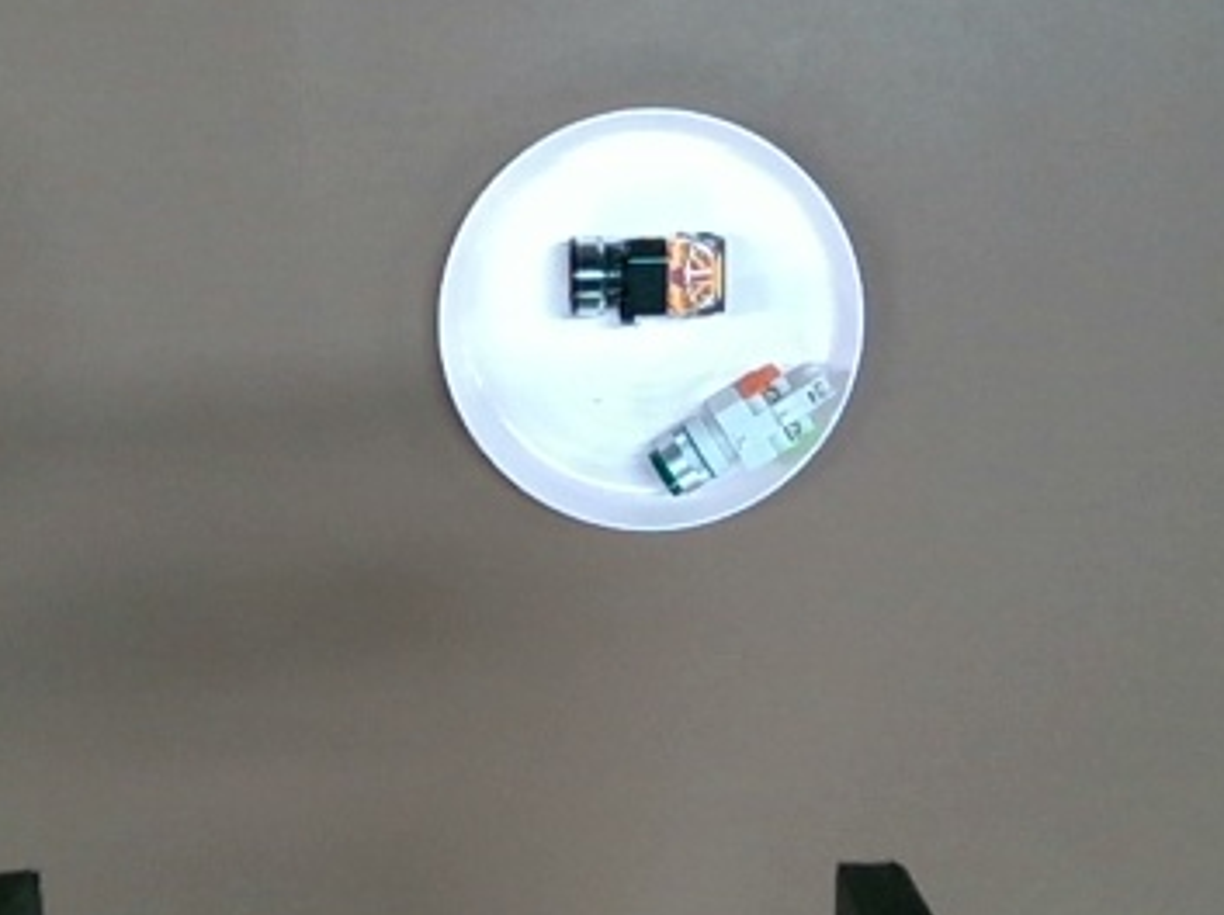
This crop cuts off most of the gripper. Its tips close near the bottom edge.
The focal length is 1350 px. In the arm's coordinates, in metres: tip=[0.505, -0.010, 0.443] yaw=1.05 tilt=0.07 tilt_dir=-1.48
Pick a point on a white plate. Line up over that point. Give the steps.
White plate: pixel (563, 396)
Going straight down, the gripper lands at: (552, 380)
Gap right in the picture ≈ 0.004 m
Gap up in the picture ≈ -0.008 m
Picture right, in the arm's axes = (cos(yaw), sin(yaw)) = (cos(1.05), sin(1.05)) = (0.498, 0.867)
Picture up, in the arm's axes = (-sin(yaw), cos(yaw)) = (-0.867, 0.498)
Move = gap right × picture right + gap up × picture up = 0.004 × (0.498, 0.867) + (-0.008) × (-0.867, 0.498) = (0.009, -0.001) m
Target = tip + move = (0.505, -0.010) + (0.009, -0.001) = (0.514, -0.011) m
Distance to move = √(0.009² + (-0.001)²) = 0.009 m
Already lined up (within 0.02 m)? 0.009 < 0.02, so yes
